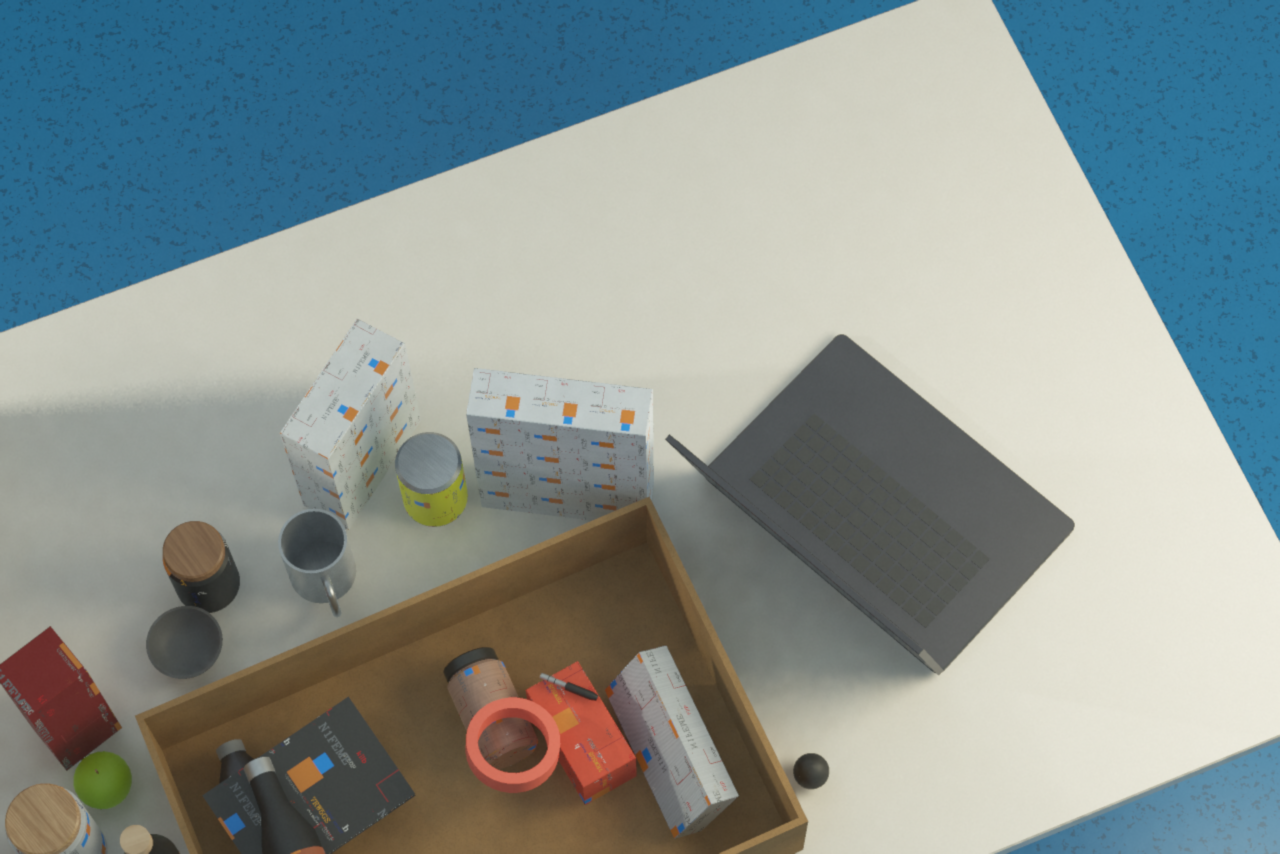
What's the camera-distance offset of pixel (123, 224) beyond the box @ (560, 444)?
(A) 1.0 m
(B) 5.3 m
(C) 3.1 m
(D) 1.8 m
(A) 1.0 m
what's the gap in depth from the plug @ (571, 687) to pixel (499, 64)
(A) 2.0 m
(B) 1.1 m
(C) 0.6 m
(B) 1.1 m
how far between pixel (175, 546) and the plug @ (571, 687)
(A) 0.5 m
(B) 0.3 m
(A) 0.5 m
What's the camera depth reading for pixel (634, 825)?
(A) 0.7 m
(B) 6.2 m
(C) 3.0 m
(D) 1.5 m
(C) 3.0 m
